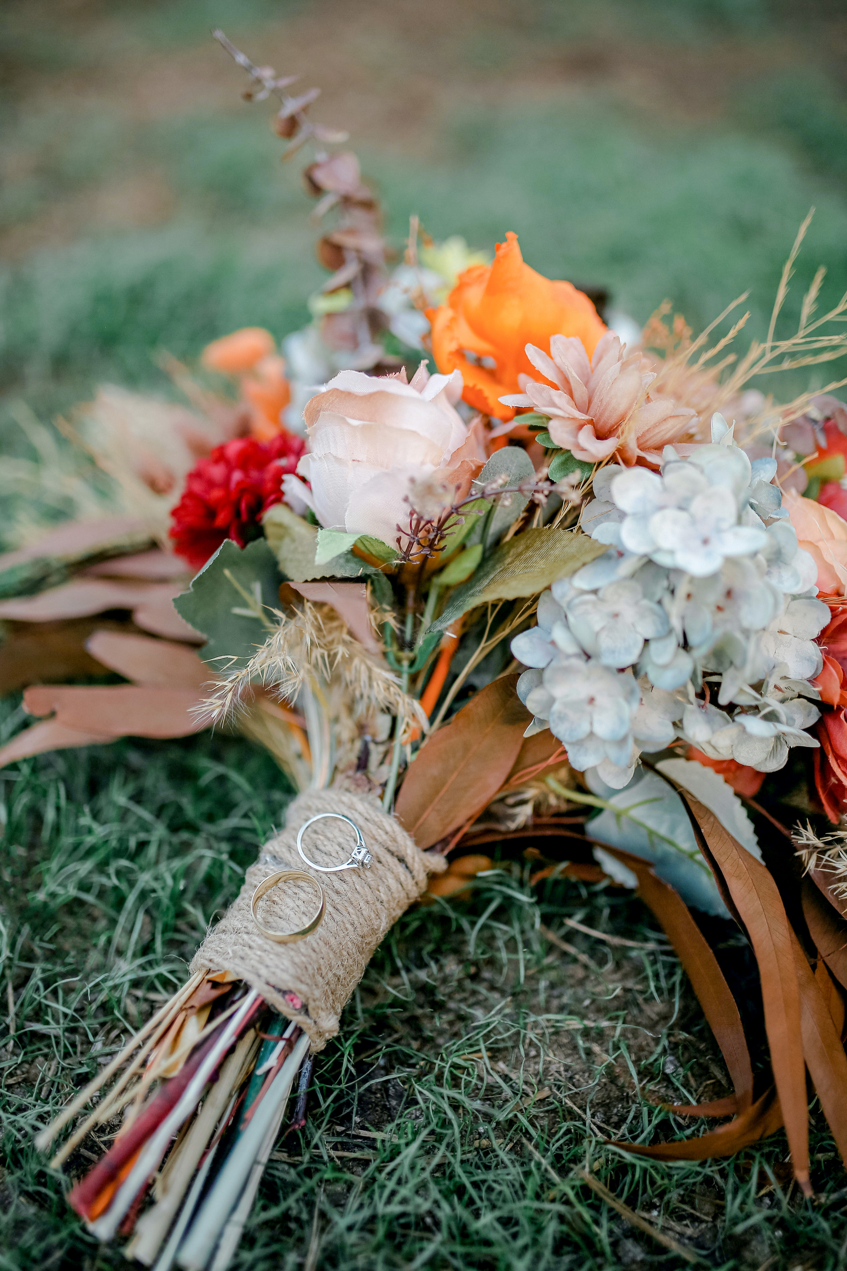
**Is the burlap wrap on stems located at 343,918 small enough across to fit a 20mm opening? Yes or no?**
no

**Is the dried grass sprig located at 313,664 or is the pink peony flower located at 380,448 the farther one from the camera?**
the dried grass sprig

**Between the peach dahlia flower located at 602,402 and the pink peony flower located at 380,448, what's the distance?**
74mm

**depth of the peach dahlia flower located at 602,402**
308mm

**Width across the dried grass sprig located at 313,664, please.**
29mm

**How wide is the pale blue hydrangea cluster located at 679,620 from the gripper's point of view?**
108mm

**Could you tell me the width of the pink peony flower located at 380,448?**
66mm

